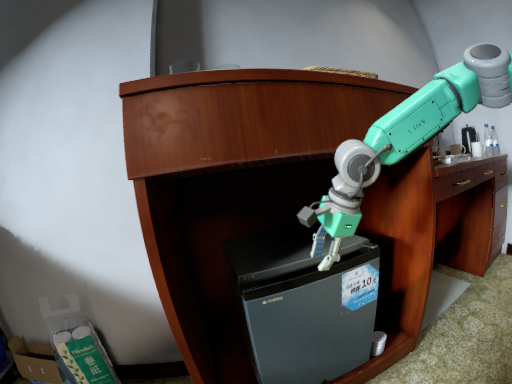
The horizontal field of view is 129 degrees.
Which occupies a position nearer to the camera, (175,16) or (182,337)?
(182,337)

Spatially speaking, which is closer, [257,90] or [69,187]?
[257,90]

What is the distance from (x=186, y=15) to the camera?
834 mm

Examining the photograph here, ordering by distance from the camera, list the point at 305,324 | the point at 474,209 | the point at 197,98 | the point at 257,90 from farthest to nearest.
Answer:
the point at 474,209, the point at 305,324, the point at 257,90, the point at 197,98

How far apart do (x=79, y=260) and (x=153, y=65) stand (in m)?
0.84

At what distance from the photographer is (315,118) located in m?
0.46

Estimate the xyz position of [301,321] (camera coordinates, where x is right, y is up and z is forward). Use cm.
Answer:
(11.7, -33.3, 51.0)

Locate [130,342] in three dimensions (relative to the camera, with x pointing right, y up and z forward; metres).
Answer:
(-0.532, -0.638, 0.708)

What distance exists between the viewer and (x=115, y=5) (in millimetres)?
623

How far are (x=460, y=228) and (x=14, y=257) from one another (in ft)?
8.29

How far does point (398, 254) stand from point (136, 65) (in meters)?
1.27

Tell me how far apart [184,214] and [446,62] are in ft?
7.66

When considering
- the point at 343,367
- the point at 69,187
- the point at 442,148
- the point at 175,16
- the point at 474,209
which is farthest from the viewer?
the point at 442,148

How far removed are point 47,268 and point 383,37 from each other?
2.30 meters

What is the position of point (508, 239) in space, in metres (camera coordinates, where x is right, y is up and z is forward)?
(1.988, -0.374, 0.944)

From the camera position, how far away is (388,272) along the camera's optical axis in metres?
0.83

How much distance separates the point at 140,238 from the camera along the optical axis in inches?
28.38

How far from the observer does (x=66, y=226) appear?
0.64m

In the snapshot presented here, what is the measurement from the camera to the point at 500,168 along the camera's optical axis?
33.85 inches

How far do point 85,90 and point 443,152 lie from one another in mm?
1997

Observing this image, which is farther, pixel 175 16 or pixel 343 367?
pixel 175 16

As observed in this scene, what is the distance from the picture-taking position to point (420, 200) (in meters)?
0.65

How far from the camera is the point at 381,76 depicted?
3.727 feet
